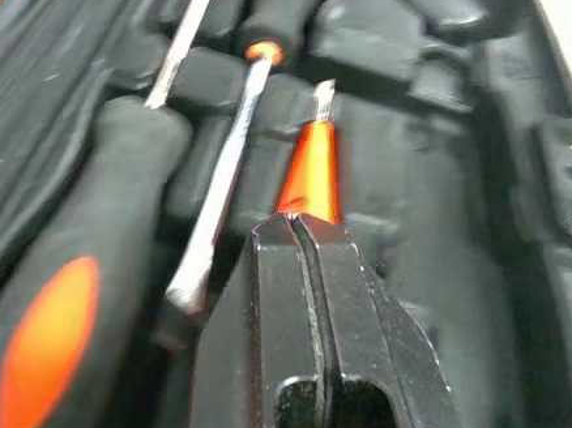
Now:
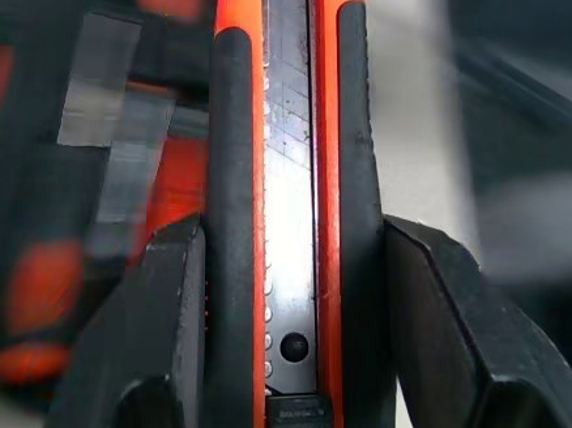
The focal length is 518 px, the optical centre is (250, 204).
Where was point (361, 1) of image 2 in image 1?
moved
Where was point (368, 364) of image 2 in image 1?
moved
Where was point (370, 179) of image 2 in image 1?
moved
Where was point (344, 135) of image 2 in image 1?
moved
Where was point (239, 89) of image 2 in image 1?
moved
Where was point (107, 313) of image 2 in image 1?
on the gripper
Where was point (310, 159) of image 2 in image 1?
moved
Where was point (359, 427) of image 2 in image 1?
moved
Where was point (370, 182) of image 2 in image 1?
moved
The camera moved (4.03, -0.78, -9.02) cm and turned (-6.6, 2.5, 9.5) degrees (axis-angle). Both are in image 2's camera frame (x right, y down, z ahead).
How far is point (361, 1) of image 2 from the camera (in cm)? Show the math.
In image 1: it moved, so can't triangulate
Depth ≈ 10.9 cm
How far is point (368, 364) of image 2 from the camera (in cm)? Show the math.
In image 1: it moved, so can't triangulate
Depth ≈ 8.7 cm
